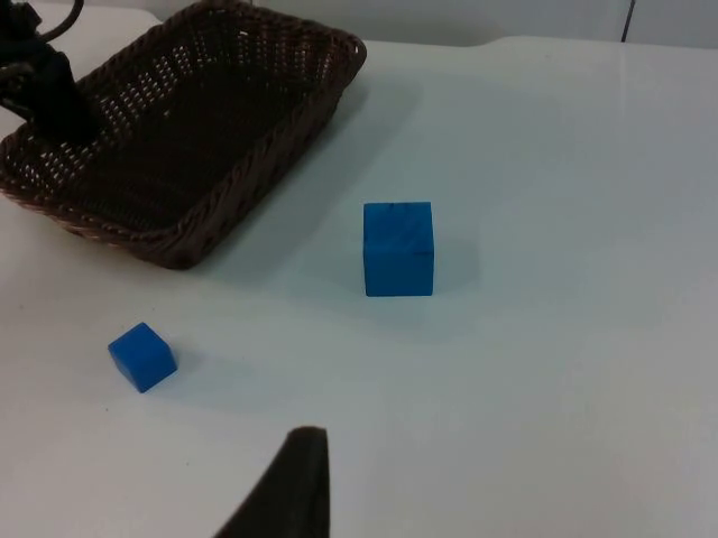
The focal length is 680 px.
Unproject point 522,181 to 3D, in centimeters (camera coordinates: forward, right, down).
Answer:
(58.0, 13.9, -9.1)

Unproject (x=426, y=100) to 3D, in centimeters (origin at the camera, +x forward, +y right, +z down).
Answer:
(66.2, 6.7, -18.2)

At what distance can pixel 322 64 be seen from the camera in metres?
0.627

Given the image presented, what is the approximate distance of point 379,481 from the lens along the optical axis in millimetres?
412

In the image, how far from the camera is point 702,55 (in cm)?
68.7

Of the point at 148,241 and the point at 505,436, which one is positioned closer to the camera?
the point at 505,436

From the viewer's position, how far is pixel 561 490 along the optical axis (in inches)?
15.87

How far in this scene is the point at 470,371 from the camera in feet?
1.507

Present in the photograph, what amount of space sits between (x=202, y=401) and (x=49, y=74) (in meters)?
0.261

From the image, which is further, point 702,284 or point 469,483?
point 702,284

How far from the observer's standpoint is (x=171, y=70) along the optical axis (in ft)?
2.112

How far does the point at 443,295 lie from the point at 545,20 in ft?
1.223

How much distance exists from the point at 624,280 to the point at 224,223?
0.301 m

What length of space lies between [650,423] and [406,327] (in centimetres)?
16.7

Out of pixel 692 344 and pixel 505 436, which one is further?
pixel 692 344

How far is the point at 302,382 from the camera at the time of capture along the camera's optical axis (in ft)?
1.510

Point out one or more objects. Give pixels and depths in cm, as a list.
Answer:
- big cube (397, 249): 46.8 cm

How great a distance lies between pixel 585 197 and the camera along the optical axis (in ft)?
1.848
